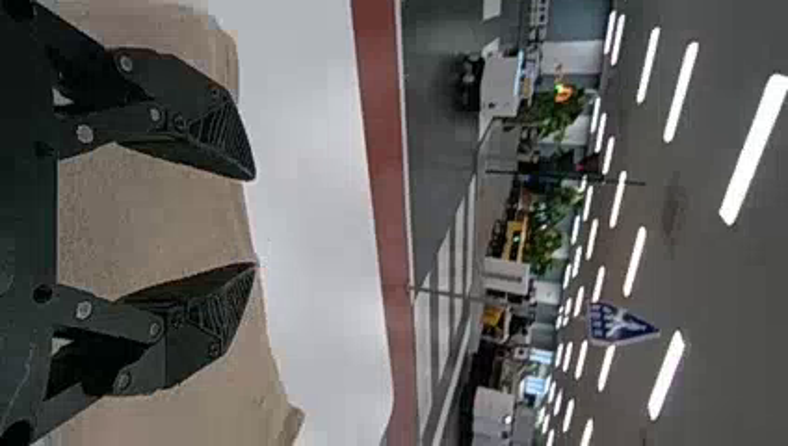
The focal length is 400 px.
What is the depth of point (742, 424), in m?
3.074
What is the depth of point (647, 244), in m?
5.830
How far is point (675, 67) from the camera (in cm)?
567.0
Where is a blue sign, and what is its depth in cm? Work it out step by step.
Position in the image: (616, 327)
Edges: (590, 324), (651, 324)
Span in pixels = 651 − 590 = 61 px
Physical span ≈ 44.3 cm
Depth = focal length × physical span / span in pixels = 400 × 44.3 / 61 = 290.5 cm
